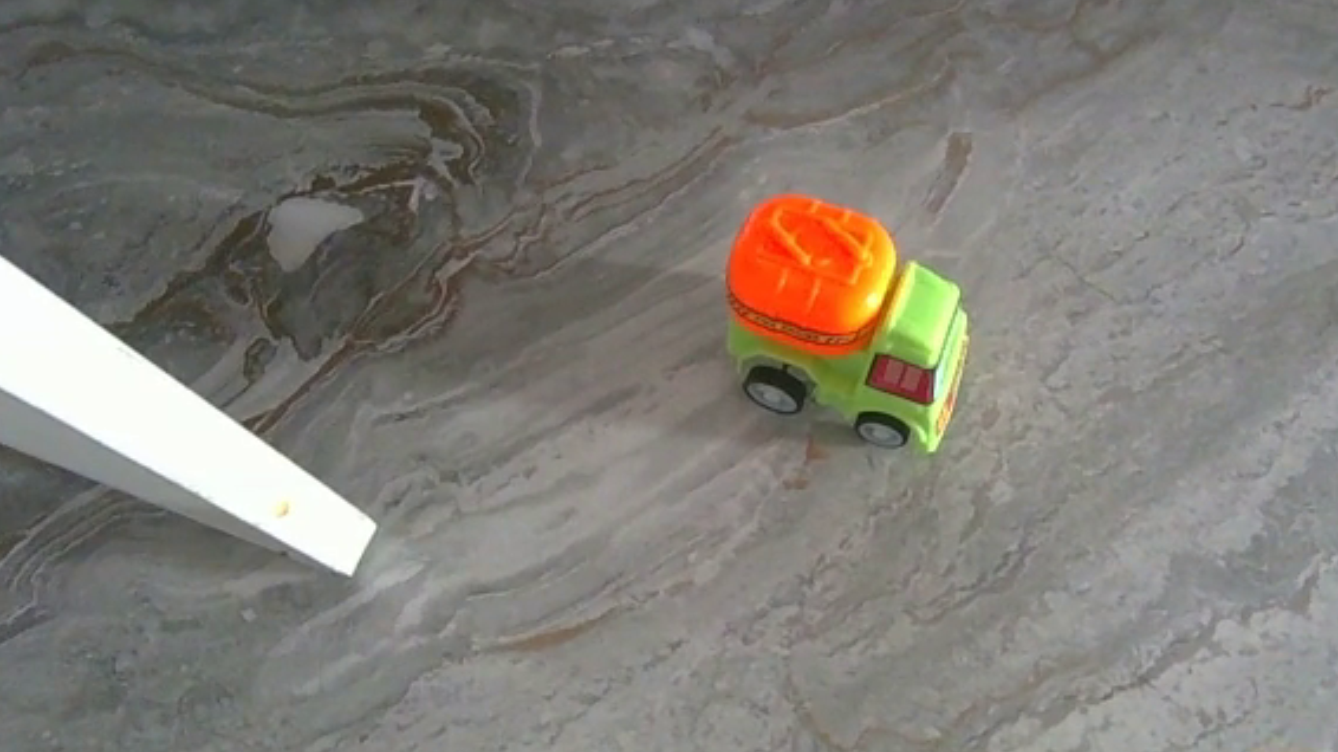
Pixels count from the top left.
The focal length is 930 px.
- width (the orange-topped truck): 5 centimeters
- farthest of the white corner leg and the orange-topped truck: the orange-topped truck
